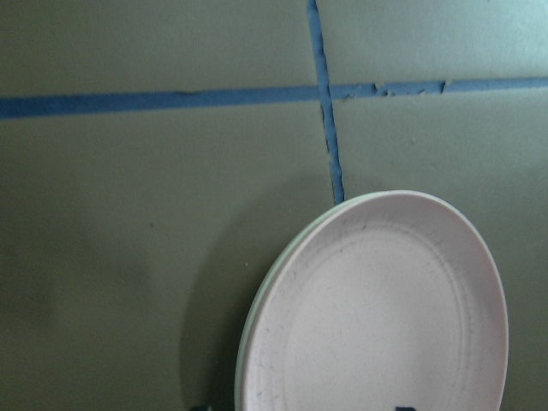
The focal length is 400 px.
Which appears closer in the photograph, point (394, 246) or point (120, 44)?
point (120, 44)

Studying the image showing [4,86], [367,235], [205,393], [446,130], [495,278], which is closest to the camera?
[4,86]

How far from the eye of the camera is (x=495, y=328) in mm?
313

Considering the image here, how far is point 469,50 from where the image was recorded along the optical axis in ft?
1.149

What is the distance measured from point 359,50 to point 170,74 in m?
0.142

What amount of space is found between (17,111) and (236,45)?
0.413ft

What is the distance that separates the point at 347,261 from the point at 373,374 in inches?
3.31

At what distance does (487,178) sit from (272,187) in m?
0.222

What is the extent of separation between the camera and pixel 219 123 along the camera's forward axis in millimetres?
240

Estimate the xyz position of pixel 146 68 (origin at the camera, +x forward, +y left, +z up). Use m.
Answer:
(0.220, 0.070, 0.077)

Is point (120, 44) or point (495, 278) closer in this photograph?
point (120, 44)

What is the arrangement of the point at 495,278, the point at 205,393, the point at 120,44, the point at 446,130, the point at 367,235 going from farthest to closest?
the point at 446,130
the point at 495,278
the point at 367,235
the point at 205,393
the point at 120,44

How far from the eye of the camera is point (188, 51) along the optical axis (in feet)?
0.756

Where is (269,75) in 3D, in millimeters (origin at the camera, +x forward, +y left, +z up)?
(255, 3, 85)

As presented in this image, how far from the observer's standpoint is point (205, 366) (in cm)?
23.4

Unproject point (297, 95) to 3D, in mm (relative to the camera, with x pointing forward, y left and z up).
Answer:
(266, -15, 75)

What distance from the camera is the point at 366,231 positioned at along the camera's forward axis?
0.268 meters

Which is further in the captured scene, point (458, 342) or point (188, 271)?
point (458, 342)

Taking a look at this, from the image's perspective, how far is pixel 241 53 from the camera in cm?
24.6

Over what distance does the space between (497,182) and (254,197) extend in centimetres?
25.0

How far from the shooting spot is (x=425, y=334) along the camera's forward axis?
0.300 m

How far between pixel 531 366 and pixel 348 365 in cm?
24.4

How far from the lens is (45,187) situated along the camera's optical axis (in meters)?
0.196
